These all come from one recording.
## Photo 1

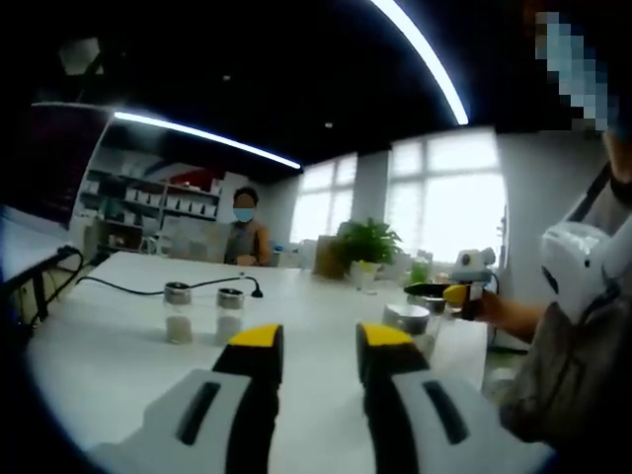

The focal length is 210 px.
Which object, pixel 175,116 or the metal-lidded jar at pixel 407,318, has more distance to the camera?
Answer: pixel 175,116
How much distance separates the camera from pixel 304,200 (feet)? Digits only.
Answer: 14.6
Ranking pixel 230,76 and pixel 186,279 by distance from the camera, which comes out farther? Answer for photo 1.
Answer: pixel 230,76
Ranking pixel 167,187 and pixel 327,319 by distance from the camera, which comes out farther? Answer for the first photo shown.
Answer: pixel 167,187
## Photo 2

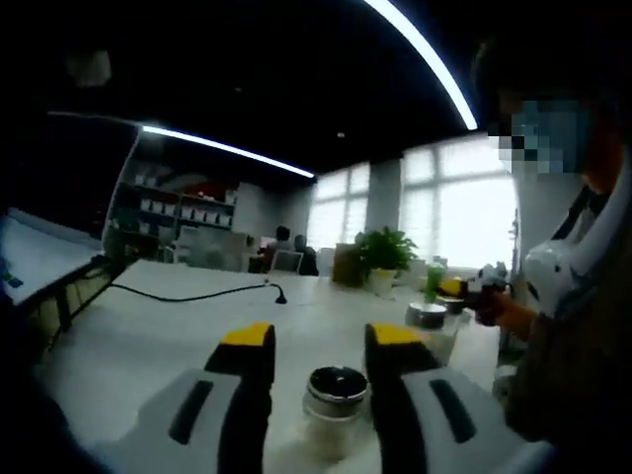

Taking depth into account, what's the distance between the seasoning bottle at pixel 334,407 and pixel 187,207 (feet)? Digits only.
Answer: 16.9
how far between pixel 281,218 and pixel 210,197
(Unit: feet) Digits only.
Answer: 6.8
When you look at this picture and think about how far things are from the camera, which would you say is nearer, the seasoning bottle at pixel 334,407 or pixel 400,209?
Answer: seasoning bottle at pixel 334,407
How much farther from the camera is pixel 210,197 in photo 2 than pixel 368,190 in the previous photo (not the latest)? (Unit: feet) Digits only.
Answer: 4.2
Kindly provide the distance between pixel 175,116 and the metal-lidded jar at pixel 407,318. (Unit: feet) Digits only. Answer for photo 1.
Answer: 14.8
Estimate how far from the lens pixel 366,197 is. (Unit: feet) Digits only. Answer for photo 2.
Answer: 11.4
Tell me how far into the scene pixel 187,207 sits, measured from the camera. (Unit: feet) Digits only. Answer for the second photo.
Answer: 13.5
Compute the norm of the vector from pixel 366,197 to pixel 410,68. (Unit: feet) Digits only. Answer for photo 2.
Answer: 7.4
